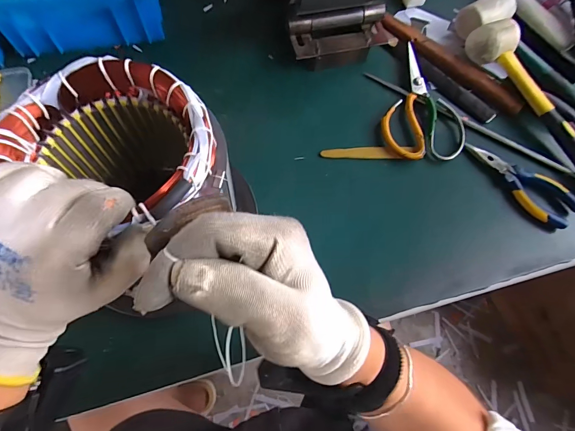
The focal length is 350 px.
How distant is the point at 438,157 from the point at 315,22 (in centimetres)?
24.1

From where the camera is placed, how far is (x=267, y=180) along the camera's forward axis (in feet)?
1.389

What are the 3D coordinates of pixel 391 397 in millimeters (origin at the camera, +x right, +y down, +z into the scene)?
(70, 123, 235)

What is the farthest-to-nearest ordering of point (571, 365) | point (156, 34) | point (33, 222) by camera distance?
point (571, 365) > point (156, 34) > point (33, 222)

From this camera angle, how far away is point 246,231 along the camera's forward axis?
0.160 metres

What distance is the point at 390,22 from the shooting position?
0.523 m

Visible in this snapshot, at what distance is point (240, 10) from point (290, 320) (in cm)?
51.5

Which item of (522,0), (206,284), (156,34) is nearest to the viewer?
(206,284)

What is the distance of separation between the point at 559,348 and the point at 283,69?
1.125 metres

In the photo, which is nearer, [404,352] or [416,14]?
[404,352]

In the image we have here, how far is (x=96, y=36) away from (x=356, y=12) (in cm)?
34.7

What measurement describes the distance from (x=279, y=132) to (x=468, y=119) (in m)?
0.255

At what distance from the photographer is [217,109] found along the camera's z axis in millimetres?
455

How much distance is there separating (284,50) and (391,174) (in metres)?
0.238

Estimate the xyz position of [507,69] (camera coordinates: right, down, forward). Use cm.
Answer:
(30.7, -20.4, 48.1)

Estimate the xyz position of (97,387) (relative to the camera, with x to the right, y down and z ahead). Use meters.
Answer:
(-0.182, 0.166, 0.339)

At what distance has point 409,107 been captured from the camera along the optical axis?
46.3cm

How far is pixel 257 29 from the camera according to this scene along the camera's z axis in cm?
50.9

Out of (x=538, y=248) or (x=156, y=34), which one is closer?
(x=538, y=248)

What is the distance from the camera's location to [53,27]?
1.423 feet

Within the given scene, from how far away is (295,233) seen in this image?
0.173 meters

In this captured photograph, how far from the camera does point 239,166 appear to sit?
42.8cm
